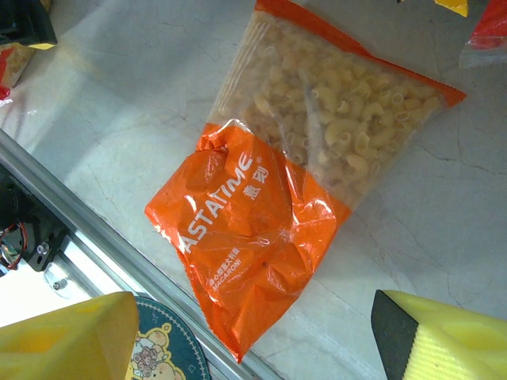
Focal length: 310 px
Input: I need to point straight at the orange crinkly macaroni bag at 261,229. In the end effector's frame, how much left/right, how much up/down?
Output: Right 0.8 centimeters and down 7.2 centimeters.
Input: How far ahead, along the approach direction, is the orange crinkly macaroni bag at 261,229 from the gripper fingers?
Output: 15.2 centimeters.
